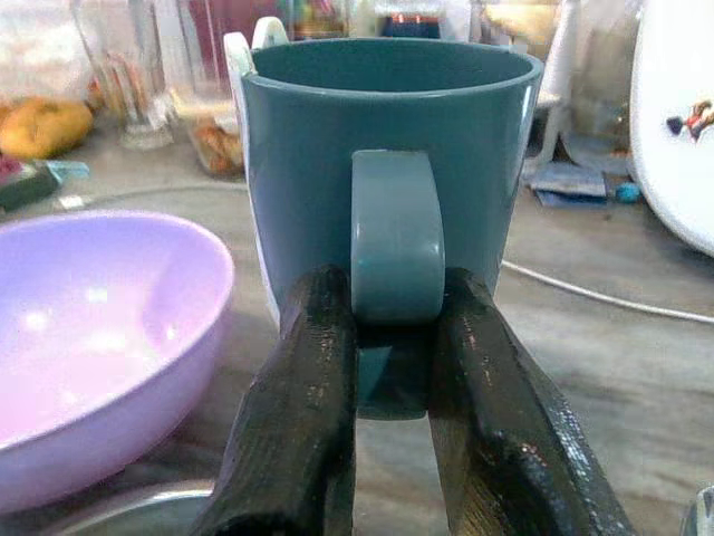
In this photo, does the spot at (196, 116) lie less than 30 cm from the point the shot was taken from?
no
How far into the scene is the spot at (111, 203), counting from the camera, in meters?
around 0.390 m
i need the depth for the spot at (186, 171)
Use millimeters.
around 461 mm
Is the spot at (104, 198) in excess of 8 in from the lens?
yes
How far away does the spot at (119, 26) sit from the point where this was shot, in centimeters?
around 48.6 cm
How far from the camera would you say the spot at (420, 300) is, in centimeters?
around 7.4 cm
